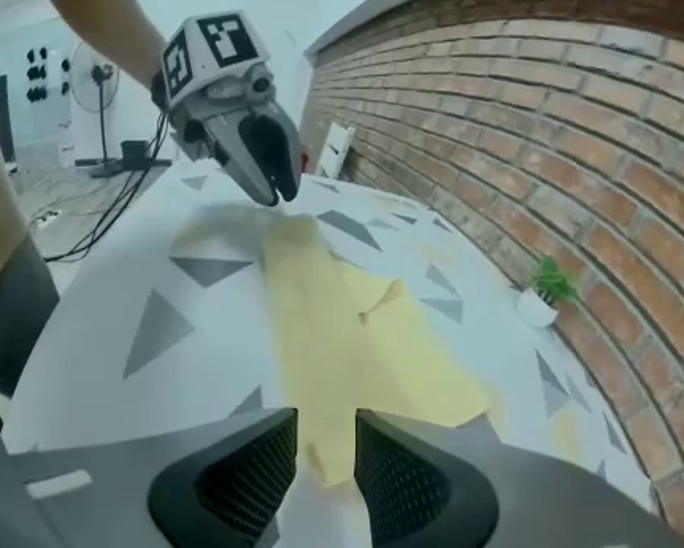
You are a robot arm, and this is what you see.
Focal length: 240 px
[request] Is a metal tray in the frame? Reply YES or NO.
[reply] NO
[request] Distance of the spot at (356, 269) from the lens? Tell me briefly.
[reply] Estimated at 10.5 in.
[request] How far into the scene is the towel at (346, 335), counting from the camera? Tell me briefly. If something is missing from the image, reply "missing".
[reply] Estimated at 7.3 in.
